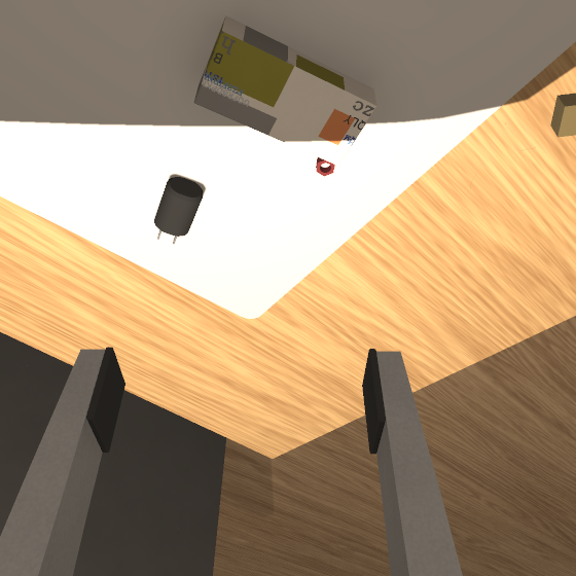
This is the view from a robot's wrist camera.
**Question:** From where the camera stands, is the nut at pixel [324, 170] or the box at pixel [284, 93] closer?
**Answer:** box

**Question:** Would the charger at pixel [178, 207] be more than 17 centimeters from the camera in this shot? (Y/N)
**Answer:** Y

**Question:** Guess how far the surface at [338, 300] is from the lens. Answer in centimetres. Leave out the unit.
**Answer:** 51.8

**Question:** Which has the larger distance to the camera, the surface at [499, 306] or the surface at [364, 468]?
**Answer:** surface at [364, 468]

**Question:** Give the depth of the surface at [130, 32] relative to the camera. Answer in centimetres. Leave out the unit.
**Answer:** 34.3

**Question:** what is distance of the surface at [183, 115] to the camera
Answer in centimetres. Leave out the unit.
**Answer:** 38.3

